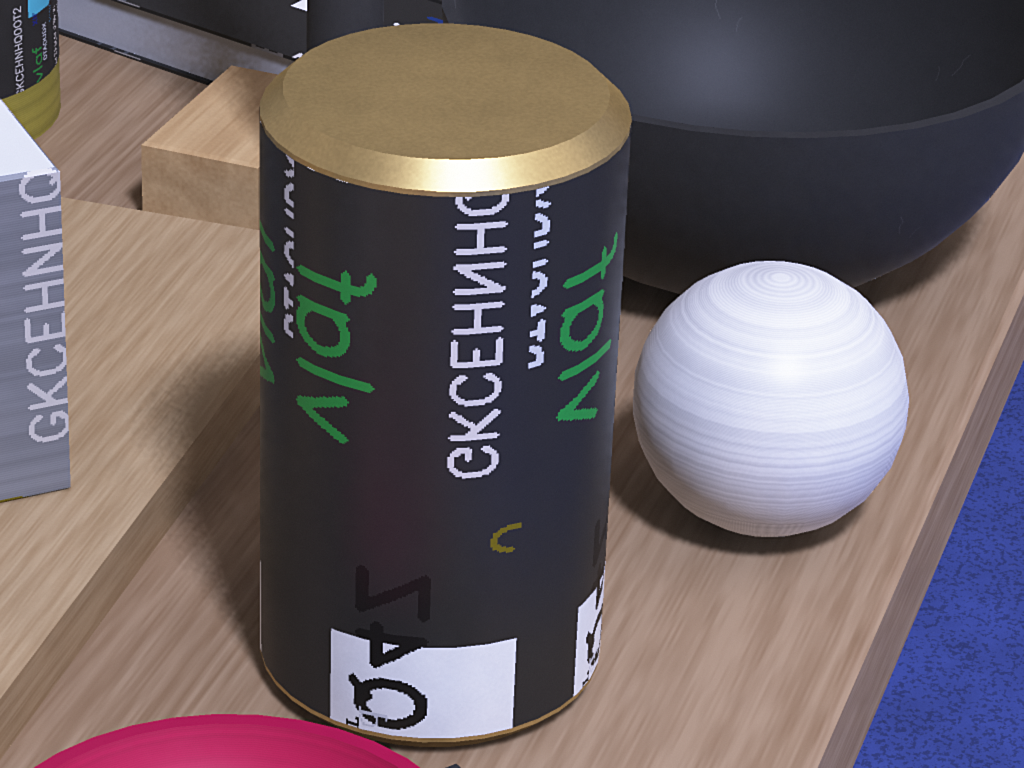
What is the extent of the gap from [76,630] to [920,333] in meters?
0.23

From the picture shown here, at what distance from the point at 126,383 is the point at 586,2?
0.19 metres

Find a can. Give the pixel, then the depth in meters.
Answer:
[437, 377], 0.576 meters

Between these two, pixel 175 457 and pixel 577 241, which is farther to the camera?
pixel 175 457

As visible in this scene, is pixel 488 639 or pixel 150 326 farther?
pixel 150 326

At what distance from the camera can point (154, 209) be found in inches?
31.58

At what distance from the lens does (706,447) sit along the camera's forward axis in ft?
2.17

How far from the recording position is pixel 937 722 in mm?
1877

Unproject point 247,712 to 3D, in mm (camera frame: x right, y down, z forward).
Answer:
(-50, 62, 628)

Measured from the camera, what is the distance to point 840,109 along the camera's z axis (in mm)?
836

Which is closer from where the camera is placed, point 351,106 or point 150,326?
point 351,106

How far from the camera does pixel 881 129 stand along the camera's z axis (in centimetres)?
71.8

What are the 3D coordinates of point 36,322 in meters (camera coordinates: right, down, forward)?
(-0.093, -0.012, 0.648)

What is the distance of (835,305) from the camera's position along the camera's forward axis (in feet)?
2.18

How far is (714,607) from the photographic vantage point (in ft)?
2.18

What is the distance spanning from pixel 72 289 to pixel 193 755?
0.19 m

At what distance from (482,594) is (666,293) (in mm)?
196

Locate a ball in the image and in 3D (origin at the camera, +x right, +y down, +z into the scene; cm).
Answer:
(770,399), at (5.1, 0.3, 65.4)

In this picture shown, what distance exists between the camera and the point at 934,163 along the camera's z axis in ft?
2.39
